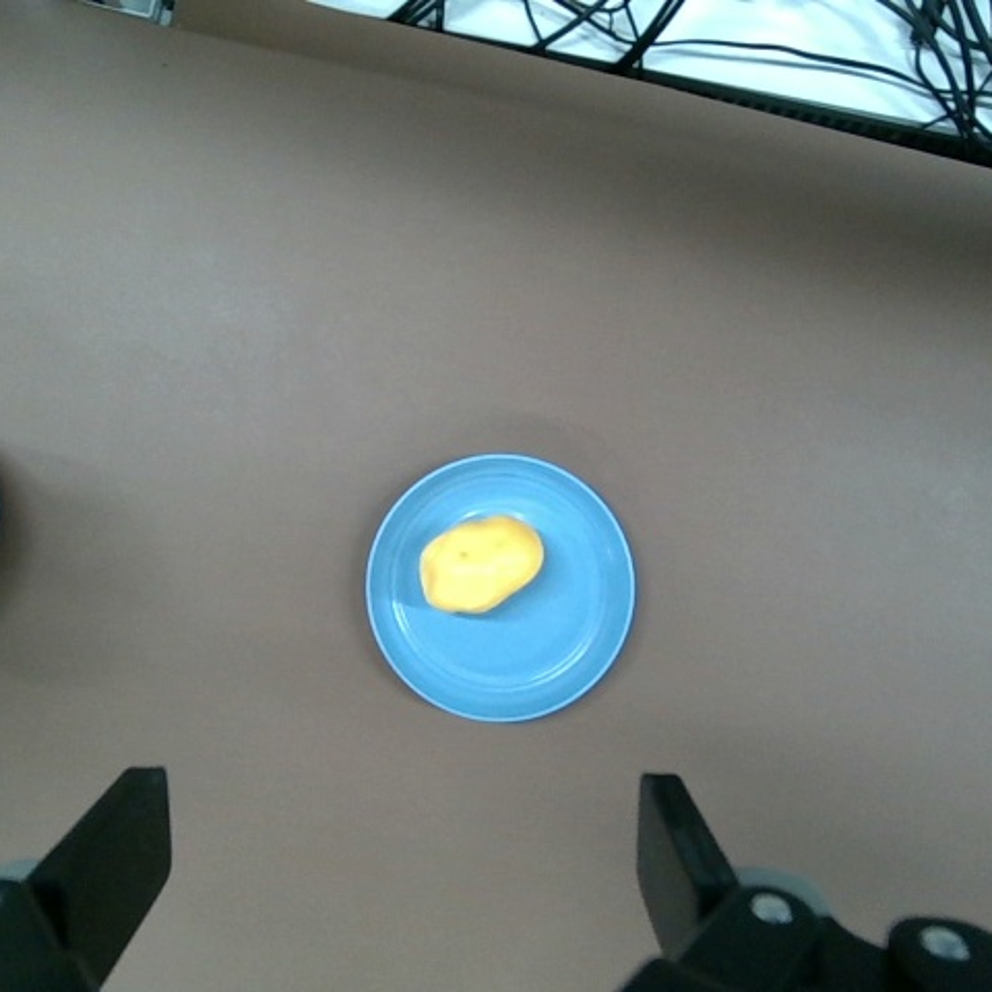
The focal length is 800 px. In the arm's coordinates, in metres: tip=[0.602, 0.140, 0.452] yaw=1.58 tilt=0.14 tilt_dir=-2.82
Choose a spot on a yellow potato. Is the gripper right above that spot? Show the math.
Yellow potato: pixel (480, 563)
Going straight down, the gripper lands at: (470, 595)
Offset right in the image ~ 0.008 m
Offset up in the image ~ 0.023 m
Image right, in the arm's axes = (cos(yaw), sin(yaw)) = (cos(1.58), sin(1.58)) = (-0.009, 1.000)
Image up, in the arm's axes = (-sin(yaw), cos(yaw)) = (-1.000, -0.009)
Move = offset right * image right + offset up * image up = 0.008 * (-0.009, 1.000) + 0.023 * (-1.000, -0.009) = (-0.023, 0.008) m
New position = tip + move = (0.602, 0.140) + (-0.023, 0.008) = (0.579, 0.148) m
Distance to move = sqrt((-0.023)**2 + 0.008**2) = 0.024 m
Lined up (within 0.02 m)? 0.024 >= 0.02, so no
